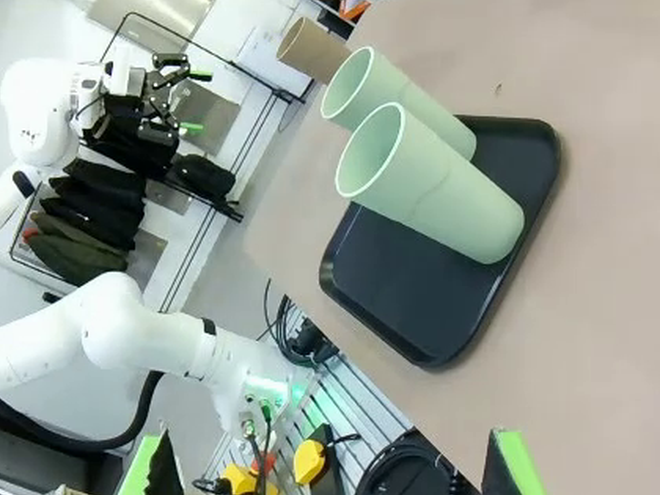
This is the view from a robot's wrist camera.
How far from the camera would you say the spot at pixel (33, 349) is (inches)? 32.2 in
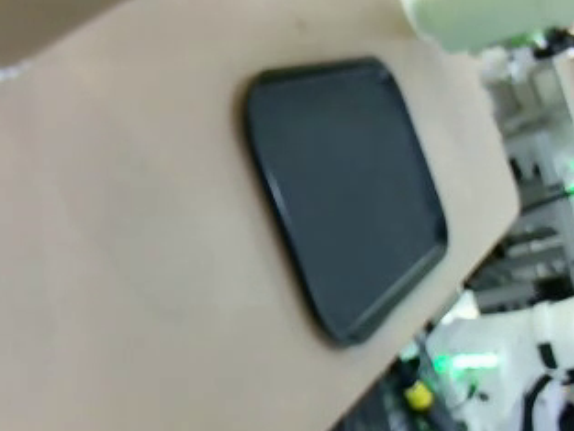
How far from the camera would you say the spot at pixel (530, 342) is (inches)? 40.2 in
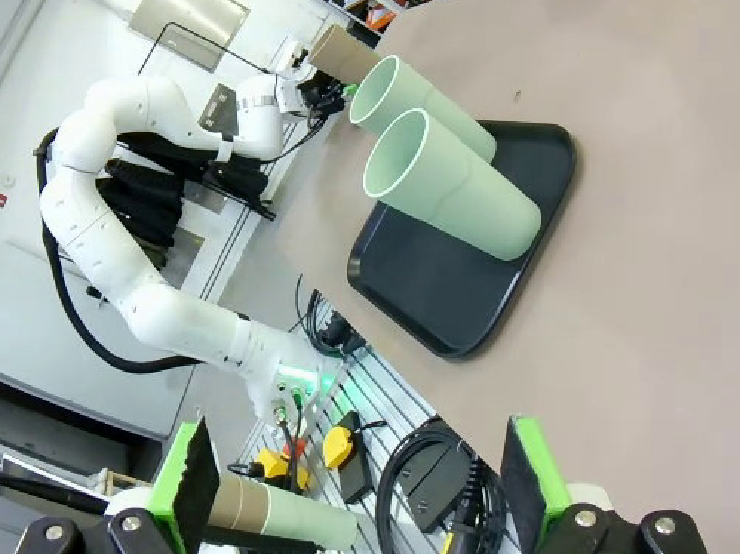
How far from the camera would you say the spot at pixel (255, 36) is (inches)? 156.6 in
